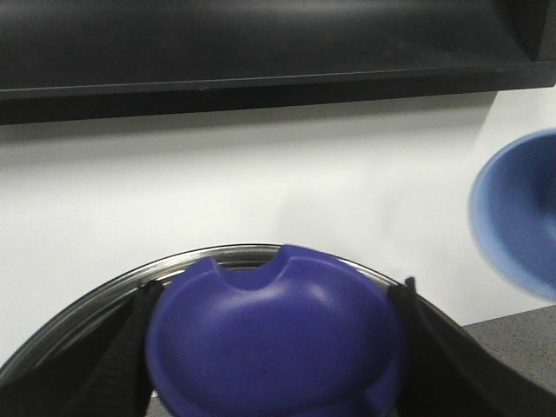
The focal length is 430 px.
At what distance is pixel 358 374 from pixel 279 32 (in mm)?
282

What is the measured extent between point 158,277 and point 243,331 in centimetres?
8.2

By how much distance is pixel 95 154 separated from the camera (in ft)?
1.169

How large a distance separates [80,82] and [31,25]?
0.160 ft

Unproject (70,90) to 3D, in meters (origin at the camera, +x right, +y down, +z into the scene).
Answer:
(-0.134, -0.065, 0.278)

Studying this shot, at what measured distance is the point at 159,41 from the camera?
0.988 feet

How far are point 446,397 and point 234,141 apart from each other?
0.329m

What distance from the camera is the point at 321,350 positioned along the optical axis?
0.322ft

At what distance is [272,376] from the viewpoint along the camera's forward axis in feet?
0.310

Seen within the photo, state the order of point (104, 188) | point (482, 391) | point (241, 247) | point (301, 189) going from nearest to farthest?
point (482, 391) < point (241, 247) < point (104, 188) < point (301, 189)

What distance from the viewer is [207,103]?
1.011 feet

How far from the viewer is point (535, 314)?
21.74 inches

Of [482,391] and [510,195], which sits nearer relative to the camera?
[482,391]

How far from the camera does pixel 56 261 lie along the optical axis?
37.4cm

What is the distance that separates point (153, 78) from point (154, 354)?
0.241 metres

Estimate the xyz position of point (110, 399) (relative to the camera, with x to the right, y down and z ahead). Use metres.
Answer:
(-0.029, 0.036, 0.074)

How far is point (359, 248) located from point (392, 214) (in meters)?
0.051

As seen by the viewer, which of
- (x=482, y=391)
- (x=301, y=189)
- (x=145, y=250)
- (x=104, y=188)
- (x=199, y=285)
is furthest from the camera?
(x=301, y=189)

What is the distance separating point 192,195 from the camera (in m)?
0.391

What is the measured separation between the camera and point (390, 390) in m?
0.092

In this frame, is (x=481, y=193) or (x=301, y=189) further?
(x=301, y=189)

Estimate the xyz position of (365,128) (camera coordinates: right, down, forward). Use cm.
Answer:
(8.5, -6.2, 42.1)

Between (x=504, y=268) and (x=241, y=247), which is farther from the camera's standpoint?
(x=504, y=268)
